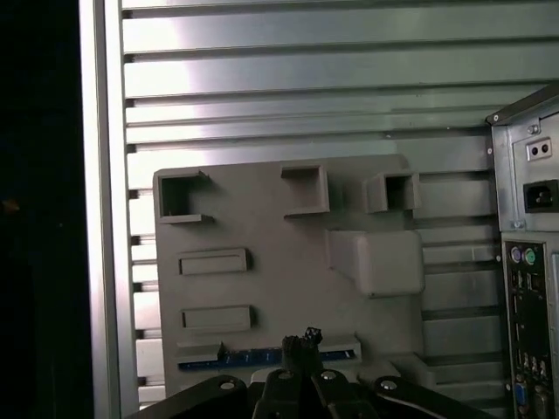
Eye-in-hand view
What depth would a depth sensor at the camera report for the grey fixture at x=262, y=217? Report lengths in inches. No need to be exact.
Approximately 11 inches
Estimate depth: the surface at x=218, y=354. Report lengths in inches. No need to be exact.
Approximately 11 inches
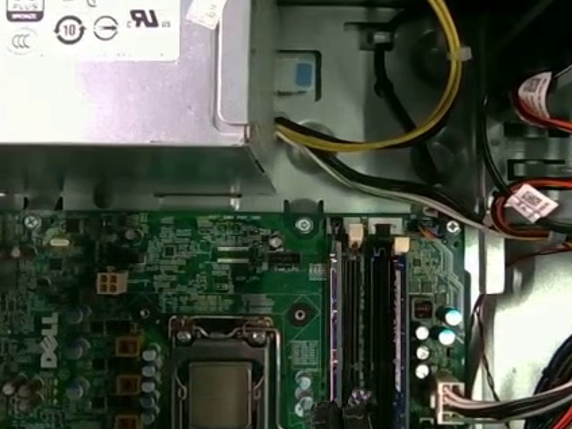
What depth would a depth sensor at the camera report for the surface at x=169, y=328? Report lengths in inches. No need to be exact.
Approximately 10 inches
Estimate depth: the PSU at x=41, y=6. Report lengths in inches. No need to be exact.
Approximately 5 inches
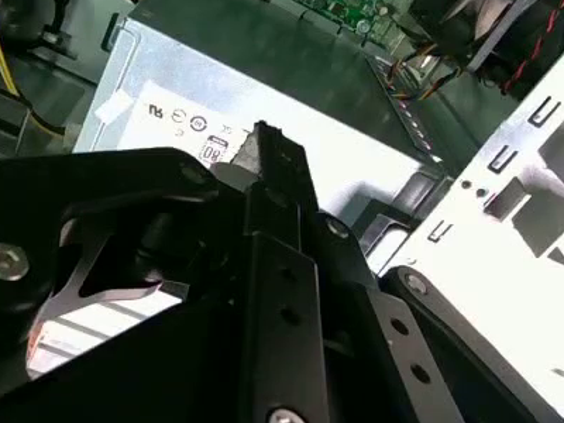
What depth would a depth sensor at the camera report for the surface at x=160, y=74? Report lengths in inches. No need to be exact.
Approximately 8 inches
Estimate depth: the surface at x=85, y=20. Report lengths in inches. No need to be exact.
Approximately 13 inches
